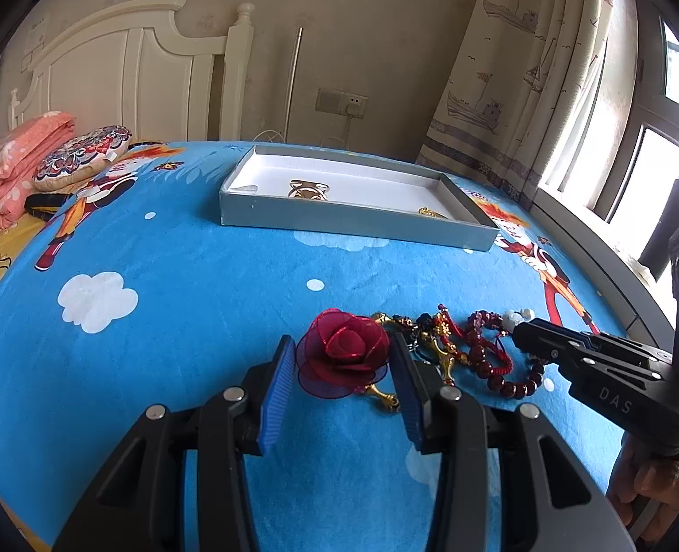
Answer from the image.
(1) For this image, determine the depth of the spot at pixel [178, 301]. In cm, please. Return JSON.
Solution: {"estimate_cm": 16.2}
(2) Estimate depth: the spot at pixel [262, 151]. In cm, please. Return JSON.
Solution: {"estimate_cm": 34.4}
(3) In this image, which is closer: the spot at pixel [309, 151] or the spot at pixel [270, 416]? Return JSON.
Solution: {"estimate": "spot at pixel [270, 416]"}
